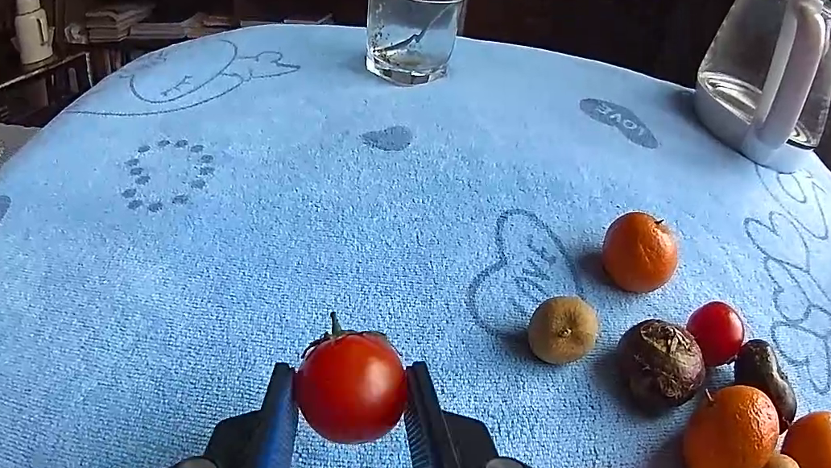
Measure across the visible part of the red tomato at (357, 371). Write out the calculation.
Actual span: about 2.8 cm
Edge pixels: (329, 439), (374, 332)
Apparent span = sqrt((374 - 329)^2 + (439 - 332)^2) = 116 px
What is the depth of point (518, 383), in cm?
17.0
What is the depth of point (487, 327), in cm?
19.0
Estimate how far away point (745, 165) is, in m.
0.33
